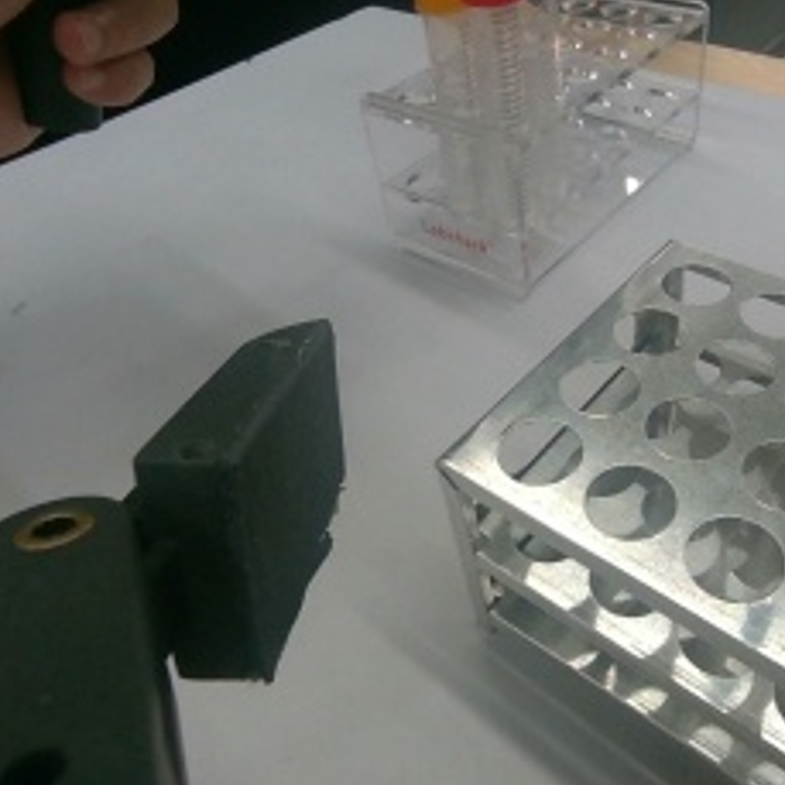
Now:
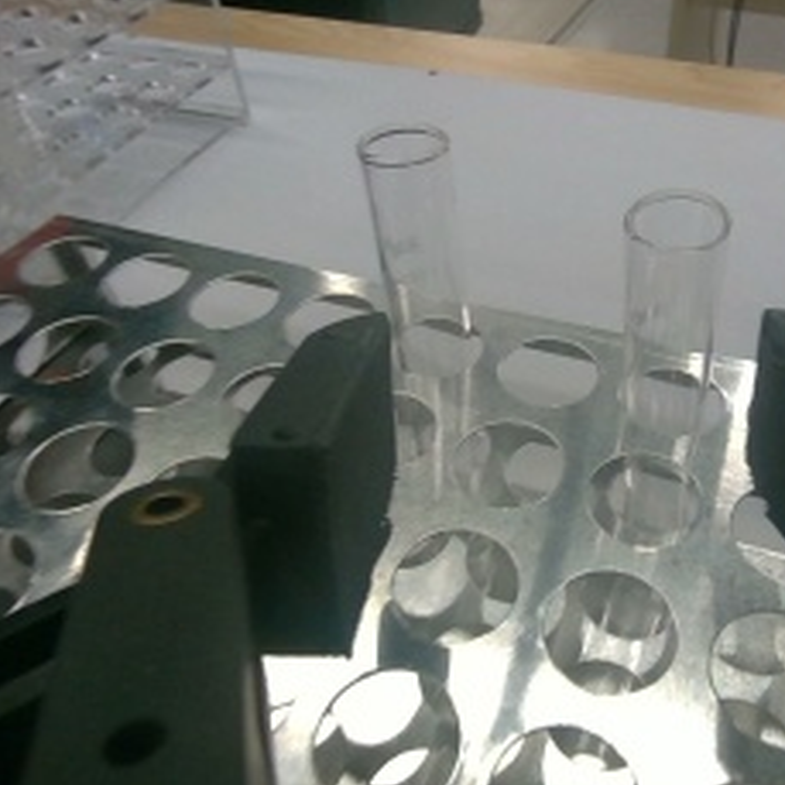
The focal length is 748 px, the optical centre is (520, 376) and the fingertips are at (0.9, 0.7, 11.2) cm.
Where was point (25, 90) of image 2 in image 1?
[573, 115]
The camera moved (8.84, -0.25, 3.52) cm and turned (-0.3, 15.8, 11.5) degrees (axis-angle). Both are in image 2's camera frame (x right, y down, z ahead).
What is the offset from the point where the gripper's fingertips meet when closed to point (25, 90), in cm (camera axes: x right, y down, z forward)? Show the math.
Match in image 1: (573, 115)
Lens distortion: small
With the camera's turn undone = (573, 115) rotated by (0.3, -15.8, -11.5) degrees = (310, 119)
Parallax in x = 310 − 25 = 285 px
Pixels from centre = 310 − 520 = -210 px
Depth = (focal length × move right − pixels from centre × move ahead) / parallax = (748 × 8.84 − (-210) × 3.52) / 285 = (6612.32 − (-739.2)) / 285 = 7351.52 / 285 = 25.8 cm
Right of the camera ≈ -17.3 cm
Down from the camera ≈ -10.0 cm
Offset = (right, down, depth) − fingertips = (-17.3, -10.0, 25.8) − (0.9, 0.7, 11.2) = (-18.2, -10.7, 14.6) cm
Is that point where the fingertips would close? no
